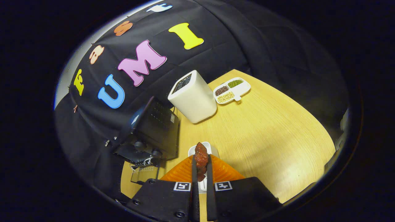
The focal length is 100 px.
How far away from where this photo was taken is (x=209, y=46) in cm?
59.7

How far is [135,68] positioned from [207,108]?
2.316 feet

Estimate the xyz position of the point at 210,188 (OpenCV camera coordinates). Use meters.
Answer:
(0.008, 0.067, 0.060)

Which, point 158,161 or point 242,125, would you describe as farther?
point 158,161

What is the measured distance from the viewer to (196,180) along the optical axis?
7.2 cm

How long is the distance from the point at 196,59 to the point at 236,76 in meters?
0.36

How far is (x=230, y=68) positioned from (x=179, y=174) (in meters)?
0.86

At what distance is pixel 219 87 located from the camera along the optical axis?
1.558 feet

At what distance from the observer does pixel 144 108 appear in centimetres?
32.2

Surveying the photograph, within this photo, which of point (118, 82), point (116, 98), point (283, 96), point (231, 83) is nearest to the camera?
point (283, 96)

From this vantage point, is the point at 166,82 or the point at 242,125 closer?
the point at 242,125

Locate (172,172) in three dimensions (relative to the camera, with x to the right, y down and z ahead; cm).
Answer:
(-2.9, 6.7, 8.5)

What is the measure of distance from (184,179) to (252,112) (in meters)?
0.29

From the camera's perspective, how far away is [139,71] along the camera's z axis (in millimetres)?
612

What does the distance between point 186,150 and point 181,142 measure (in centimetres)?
5.9

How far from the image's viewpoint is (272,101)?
0.842 feet

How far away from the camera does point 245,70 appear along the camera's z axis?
760 mm

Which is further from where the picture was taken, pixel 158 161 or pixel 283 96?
pixel 158 161

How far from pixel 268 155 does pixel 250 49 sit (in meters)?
0.86

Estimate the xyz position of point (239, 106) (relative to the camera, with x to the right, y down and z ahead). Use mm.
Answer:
(137, -35, 339)

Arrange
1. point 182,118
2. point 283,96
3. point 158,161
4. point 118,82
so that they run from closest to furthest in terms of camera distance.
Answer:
point 283,96
point 158,161
point 182,118
point 118,82

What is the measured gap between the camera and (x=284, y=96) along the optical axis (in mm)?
234

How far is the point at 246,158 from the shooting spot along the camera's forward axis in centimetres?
19.8
